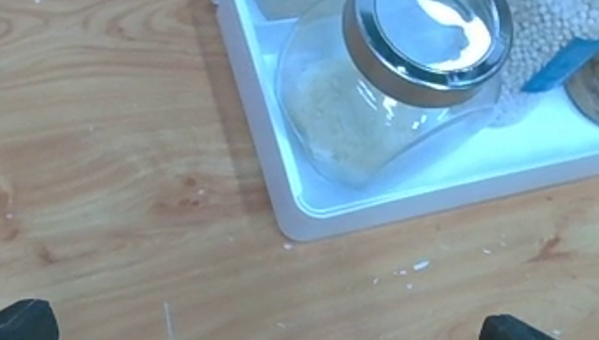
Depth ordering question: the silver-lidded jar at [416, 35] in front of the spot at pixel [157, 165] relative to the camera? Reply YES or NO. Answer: YES
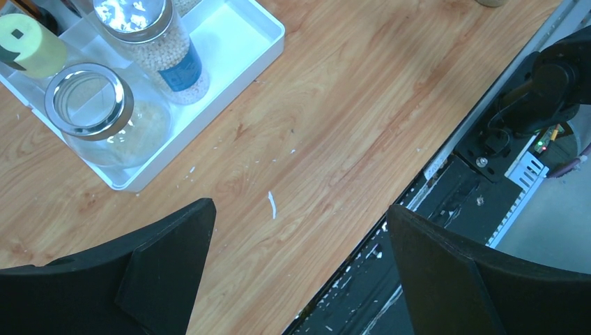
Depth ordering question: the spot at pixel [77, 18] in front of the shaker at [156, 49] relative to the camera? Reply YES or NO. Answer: NO
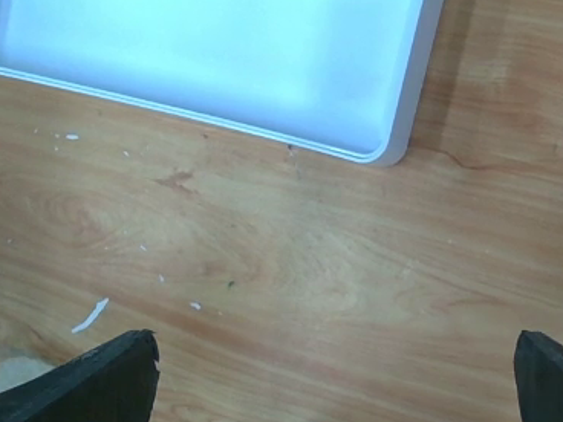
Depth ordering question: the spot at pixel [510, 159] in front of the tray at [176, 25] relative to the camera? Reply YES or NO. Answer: YES
